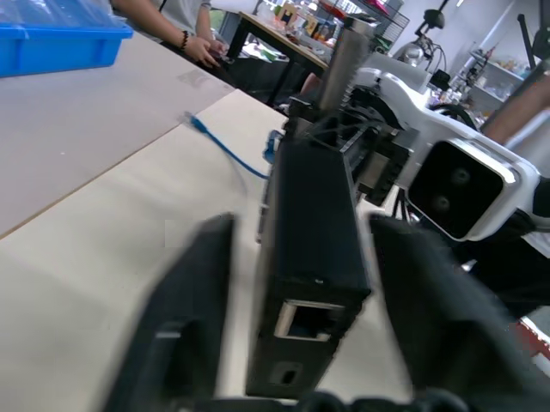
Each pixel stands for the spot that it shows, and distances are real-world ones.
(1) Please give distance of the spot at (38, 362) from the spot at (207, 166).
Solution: 26.7 cm
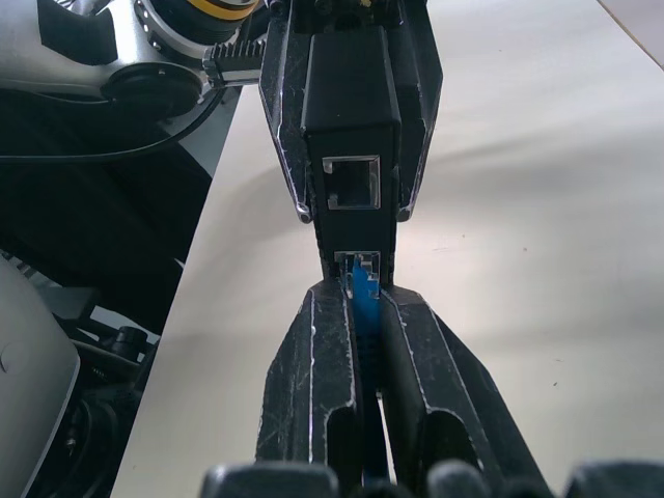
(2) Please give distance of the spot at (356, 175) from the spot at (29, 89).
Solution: 26.4 cm
